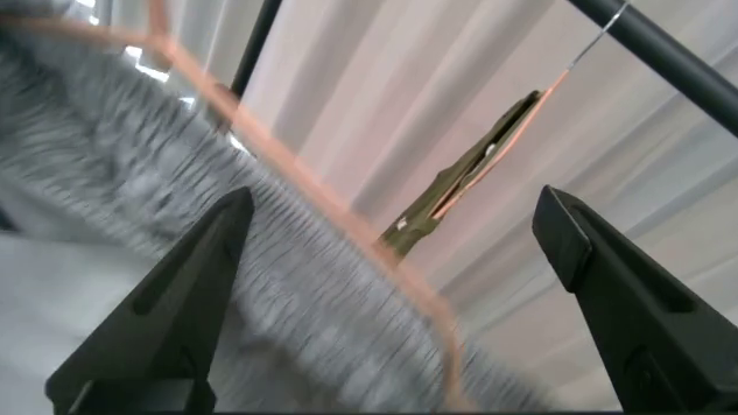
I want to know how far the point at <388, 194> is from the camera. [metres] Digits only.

1.32

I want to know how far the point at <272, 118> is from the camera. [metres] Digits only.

1.47

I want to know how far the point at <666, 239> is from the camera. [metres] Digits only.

0.95

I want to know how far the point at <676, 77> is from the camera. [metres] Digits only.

0.30

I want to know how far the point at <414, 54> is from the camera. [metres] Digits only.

1.13

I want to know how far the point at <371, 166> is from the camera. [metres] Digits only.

1.34

